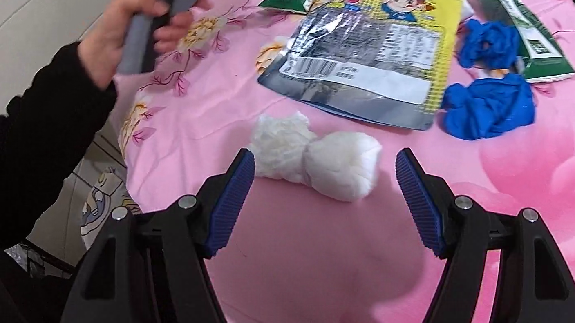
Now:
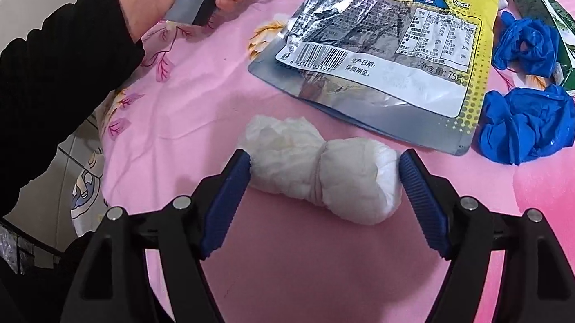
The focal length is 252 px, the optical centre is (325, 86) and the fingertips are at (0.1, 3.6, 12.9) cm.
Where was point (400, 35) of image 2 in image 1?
[378, 46]
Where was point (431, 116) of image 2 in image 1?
[403, 104]
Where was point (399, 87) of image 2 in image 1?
[377, 85]
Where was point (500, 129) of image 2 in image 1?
[462, 112]
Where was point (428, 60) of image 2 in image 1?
[400, 64]
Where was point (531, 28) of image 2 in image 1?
[491, 30]
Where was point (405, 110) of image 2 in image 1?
[382, 102]
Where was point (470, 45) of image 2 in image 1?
[434, 49]
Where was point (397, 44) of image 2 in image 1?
[376, 53]
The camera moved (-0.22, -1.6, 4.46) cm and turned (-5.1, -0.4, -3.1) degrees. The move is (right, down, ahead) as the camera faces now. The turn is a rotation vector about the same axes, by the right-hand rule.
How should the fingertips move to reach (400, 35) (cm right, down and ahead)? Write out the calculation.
Match in image 1: (378, 46)
Lens distortion: too large to triangulate
Depth by eye ≈ 17.1 cm
Right of the camera ≈ 5.3 cm
Down from the camera ≈ -3.7 cm
From the fingertips = (right, down, depth) - fingertips = (5.3, -3.7, 17.1) - (0.1, 3.6, 12.9) = (5.2, -7.3, 4.2) cm
Between the fingers? no
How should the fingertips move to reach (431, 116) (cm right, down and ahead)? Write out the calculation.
Match in image 1: (403, 104)
Lens distortion: small
Without the rotation = (403, 104) rotated by (5.1, 0.4, 3.1) degrees = (404, 86)
Disparity in y = 86 - 116 = -30 px
Pixels from centre = 86 - 86 = 0 px
Depth = (focal length * move down - pixels from centre * move ahead) / disparity = (252 * (-1.6) - 0 * 4.46) / (-30) = (-403.2 - 0) / (-30) = -403.2 / (-30) = 13.4 cm
Right of the camera ≈ 6.0 cm
Down from the camera ≈ 1.7 cm
From the fingertips = (right, down, depth) - fingertips = (6.0, 1.7, 13.4) - (0.1, 3.6, 12.9) = (5.9, -1.9, 0.5) cm
Between the fingers? no
